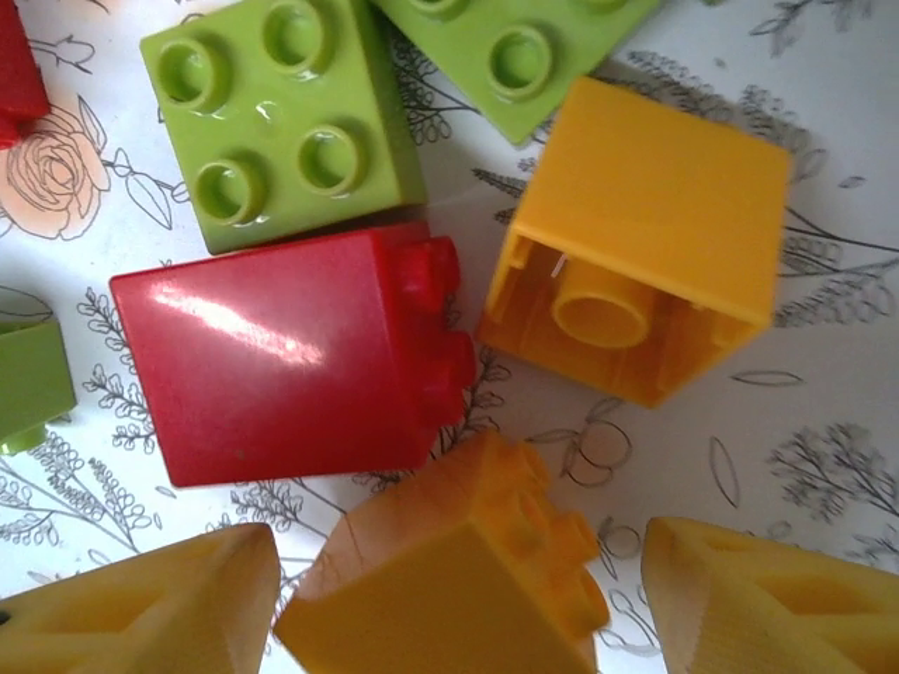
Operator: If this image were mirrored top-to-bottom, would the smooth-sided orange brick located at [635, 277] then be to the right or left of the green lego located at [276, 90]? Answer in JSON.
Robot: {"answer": "right"}
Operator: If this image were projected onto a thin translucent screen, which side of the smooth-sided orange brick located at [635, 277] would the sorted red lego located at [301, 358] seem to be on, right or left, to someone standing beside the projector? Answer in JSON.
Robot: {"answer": "left"}
